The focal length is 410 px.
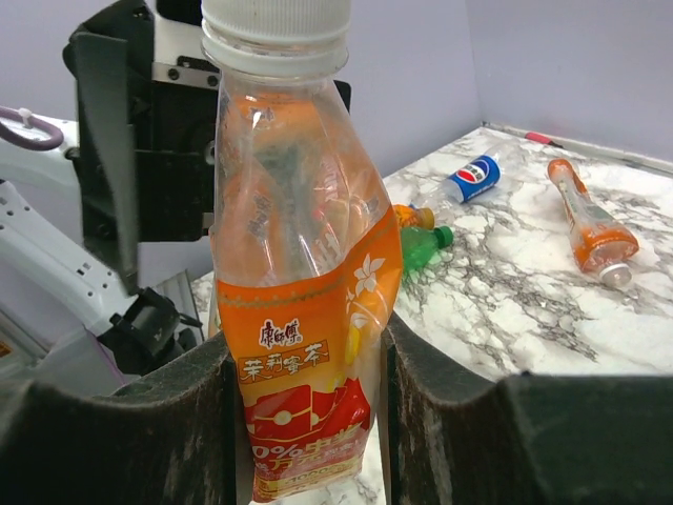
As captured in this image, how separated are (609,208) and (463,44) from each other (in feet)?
1.60

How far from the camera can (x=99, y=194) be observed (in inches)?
7.75

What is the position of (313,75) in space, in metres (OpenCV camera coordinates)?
(-0.006, -0.039, 0.088)

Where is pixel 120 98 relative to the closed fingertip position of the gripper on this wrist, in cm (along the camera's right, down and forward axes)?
(-9.3, -9.0, 3.5)

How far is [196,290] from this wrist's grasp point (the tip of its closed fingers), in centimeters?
67.0

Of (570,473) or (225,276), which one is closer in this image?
(570,473)

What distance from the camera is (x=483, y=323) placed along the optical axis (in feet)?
1.63

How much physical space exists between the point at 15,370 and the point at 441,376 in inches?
35.05

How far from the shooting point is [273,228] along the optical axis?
0.09 metres

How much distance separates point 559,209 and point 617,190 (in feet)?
0.29

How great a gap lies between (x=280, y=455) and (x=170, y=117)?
18.8cm

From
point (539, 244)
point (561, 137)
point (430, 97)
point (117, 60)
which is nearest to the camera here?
point (117, 60)

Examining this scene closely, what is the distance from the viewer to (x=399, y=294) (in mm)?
582

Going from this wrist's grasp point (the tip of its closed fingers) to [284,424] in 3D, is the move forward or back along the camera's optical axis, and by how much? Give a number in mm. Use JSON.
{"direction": "back", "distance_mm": 51}

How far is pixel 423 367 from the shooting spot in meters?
0.08

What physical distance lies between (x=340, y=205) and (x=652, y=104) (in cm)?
73.0

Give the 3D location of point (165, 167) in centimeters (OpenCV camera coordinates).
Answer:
(-9.3, -4.7, 21.9)

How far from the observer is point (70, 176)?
331 millimetres

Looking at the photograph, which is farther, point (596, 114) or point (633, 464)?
point (596, 114)

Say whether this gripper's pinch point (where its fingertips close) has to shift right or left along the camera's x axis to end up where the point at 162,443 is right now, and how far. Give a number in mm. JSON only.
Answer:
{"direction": "left", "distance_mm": 18}

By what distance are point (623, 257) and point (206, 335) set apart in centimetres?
58.6

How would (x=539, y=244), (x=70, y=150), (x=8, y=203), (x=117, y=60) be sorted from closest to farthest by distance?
(x=117, y=60), (x=70, y=150), (x=8, y=203), (x=539, y=244)

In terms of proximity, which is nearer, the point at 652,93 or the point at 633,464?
the point at 633,464

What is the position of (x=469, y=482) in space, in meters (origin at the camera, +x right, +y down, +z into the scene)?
(0.016, 0.028, 0.051)

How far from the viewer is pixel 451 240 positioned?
2.028 feet

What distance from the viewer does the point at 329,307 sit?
0.09 m

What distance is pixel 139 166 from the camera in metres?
0.21
